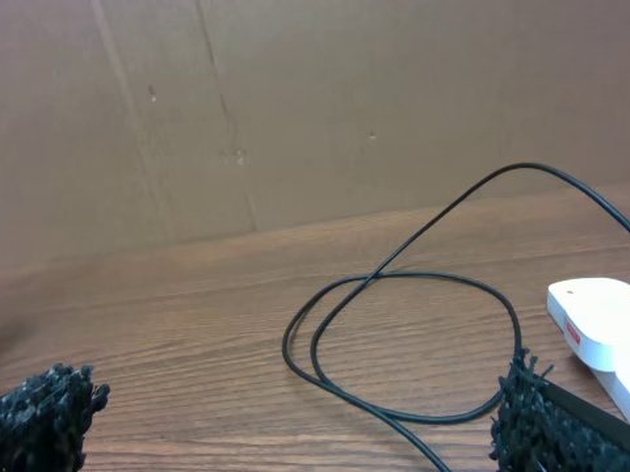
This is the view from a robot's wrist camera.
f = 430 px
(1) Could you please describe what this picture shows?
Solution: A black cable lies looped on a brown wood-grain surface in front of a plain brownish wall, with a white object at the right and dark, bristly gripper tips at the bottom corners.
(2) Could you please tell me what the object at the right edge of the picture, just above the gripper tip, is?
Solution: It is a white object with rounded corners and a small red mark on its side.
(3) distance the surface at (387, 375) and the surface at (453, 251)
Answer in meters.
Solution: around 0.208 metres
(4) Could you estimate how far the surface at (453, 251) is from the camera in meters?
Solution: around 0.502 metres
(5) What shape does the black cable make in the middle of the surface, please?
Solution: Rounded, overlapping loops.
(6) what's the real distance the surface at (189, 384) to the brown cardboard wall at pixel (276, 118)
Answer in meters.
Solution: around 0.373 metres
